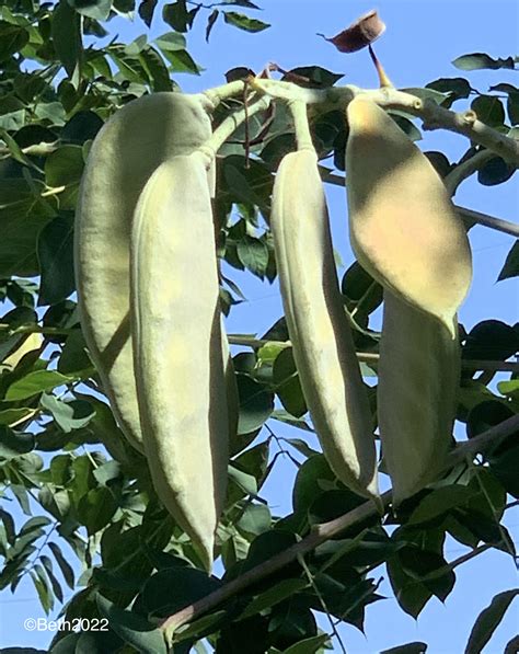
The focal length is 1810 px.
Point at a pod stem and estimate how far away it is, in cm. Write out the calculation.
Position in the image: (231, 126)
Edges: (203, 152), (267, 96)
Size in the image = sqrt((267 - 203)^2 + (152 - 96)^2) = 85 px
Real size ≈ 3.2 cm
Distance = focal length * real size / size in the image = 1810 * 3.2 / 85 = 68.1 cm
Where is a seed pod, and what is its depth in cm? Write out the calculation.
Position in the image: (180, 346)
Edges: (170, 159), (206, 566)
Size in the image = sqrt((206 - 170)^2 + (566 - 159)^2) = 409 px
Real size ≈ 14.1 cm
Distance = focal length * real size / size in the image = 1810 * 14.1 / 409 = 62.4 cm
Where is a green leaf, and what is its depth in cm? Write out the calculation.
Position in the image: (56, 260)
Edges: (54, 303), (59, 216)
Size in the image = sqrt((59 - 54)^2 + (303 - 216)^2) = 87 px
Real size ≈ 4.0 cm
Distance = focal length * real size / size in the image = 1810 * 4.0 / 87 = 83.2 cm
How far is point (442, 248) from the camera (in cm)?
61.3
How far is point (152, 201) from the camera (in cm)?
62.7
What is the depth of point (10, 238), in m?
0.89
